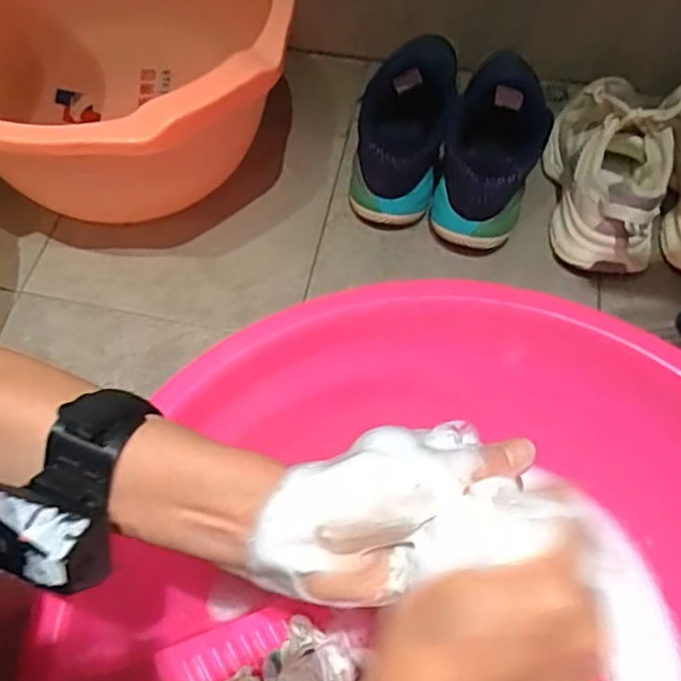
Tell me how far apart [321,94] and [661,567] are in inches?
26.05

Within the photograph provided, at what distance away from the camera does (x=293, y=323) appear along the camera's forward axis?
0.475 meters

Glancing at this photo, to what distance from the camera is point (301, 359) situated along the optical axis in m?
0.475

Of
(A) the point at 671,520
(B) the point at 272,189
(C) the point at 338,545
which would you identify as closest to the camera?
(C) the point at 338,545

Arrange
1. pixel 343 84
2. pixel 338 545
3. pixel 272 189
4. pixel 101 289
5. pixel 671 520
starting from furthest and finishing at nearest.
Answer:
1. pixel 343 84
2. pixel 272 189
3. pixel 101 289
4. pixel 671 520
5. pixel 338 545

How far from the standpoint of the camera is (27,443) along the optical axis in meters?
0.297

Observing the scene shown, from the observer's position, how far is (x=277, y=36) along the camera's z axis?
605 millimetres

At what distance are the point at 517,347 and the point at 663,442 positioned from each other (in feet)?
0.414

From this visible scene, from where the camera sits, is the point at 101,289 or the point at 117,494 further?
the point at 101,289

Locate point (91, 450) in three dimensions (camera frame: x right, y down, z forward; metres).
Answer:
(-0.114, 0.050, 0.286)

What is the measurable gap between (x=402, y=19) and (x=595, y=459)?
0.616 metres

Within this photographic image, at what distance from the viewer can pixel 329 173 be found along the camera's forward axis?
30.13 inches

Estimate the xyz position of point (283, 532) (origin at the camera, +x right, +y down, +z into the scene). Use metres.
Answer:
(-0.025, 0.082, 0.271)

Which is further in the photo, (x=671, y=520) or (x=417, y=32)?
(x=417, y=32)

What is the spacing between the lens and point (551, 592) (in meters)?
0.249

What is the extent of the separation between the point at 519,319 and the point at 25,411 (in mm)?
345

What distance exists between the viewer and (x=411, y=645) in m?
0.266

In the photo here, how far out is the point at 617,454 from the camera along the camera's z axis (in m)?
0.511

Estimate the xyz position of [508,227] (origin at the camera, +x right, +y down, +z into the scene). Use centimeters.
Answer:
(17.8, -12.0, 70.3)

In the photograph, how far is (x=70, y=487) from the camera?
0.284 metres

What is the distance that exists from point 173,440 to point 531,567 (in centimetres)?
16.3

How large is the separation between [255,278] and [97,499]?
434 mm

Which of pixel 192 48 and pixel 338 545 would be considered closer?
pixel 338 545
